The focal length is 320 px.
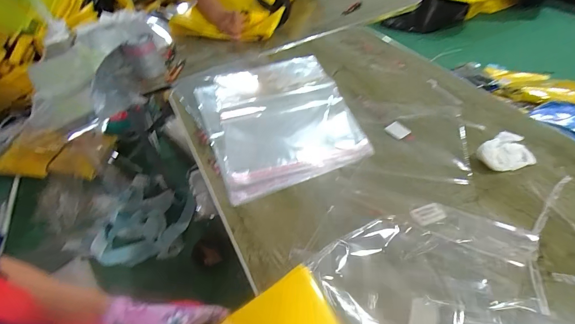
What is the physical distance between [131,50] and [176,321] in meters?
0.700

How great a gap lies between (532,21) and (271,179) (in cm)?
234.6

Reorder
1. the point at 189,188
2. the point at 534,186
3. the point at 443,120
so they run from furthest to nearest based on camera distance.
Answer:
1. the point at 189,188
2. the point at 443,120
3. the point at 534,186

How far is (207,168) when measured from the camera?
599mm

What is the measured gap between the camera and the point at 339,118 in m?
0.656

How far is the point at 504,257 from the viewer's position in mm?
416

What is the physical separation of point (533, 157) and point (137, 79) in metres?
0.912

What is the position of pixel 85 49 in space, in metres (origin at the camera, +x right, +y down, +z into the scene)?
(-0.688, -0.383, 1.076)

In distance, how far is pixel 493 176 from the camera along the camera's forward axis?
1.730 feet

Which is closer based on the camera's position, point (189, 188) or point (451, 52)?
point (189, 188)

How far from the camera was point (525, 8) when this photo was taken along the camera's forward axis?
2046 mm

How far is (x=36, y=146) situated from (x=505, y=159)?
1619 mm

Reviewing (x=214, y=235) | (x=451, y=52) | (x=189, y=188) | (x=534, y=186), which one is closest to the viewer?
(x=534, y=186)

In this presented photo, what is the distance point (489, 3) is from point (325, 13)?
4.774ft

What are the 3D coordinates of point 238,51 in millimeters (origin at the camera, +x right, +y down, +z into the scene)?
(-147, -332, 947)

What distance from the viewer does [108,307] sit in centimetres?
36.6

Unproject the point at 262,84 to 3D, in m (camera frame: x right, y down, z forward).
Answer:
(-0.061, -0.187, 0.763)

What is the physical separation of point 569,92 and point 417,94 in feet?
2.856

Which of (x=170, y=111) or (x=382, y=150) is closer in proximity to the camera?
(x=382, y=150)

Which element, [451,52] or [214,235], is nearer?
[214,235]

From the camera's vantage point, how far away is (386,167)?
0.556 metres

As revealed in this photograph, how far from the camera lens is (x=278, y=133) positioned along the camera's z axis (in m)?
0.632

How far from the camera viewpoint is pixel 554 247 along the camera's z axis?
428 mm
